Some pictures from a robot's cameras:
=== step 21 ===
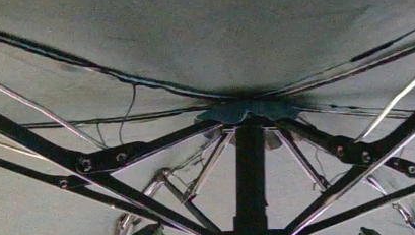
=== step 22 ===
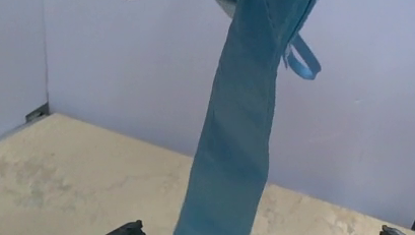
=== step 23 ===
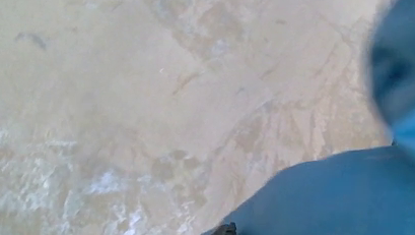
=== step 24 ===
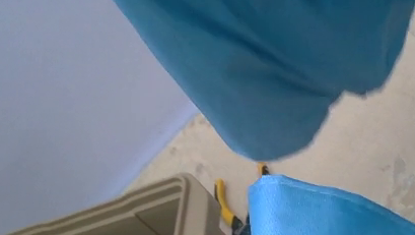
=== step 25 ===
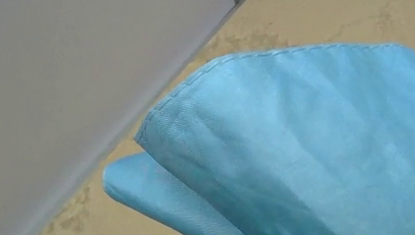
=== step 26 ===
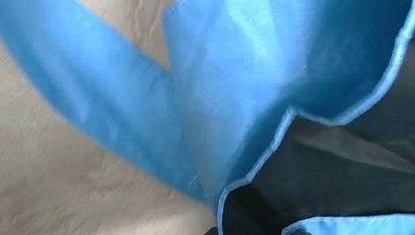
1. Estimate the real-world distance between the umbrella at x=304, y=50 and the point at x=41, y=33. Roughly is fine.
about 7 centimetres
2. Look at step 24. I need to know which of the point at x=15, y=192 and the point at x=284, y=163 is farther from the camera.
the point at x=15, y=192
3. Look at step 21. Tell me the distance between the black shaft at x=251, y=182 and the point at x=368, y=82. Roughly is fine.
about 5 centimetres
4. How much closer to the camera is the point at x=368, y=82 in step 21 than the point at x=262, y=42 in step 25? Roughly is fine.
62 centimetres
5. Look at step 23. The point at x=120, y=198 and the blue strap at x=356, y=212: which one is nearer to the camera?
the blue strap at x=356, y=212
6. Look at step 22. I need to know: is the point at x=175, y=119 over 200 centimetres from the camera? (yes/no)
no
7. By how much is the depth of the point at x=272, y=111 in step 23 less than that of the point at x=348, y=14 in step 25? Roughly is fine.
33 centimetres
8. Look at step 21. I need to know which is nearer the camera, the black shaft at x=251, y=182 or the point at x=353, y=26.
the point at x=353, y=26
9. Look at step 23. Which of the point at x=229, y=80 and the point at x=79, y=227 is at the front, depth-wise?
the point at x=79, y=227
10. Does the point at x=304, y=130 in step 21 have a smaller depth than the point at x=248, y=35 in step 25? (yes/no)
yes
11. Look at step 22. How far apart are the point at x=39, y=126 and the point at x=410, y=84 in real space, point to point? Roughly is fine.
about 65 centimetres
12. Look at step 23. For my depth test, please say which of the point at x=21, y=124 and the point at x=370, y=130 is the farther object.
the point at x=370, y=130
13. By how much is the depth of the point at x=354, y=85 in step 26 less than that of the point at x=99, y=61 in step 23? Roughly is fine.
23 centimetres
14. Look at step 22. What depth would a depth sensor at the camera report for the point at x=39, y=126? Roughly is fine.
about 85 centimetres
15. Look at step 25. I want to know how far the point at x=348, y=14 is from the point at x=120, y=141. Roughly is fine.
about 44 centimetres
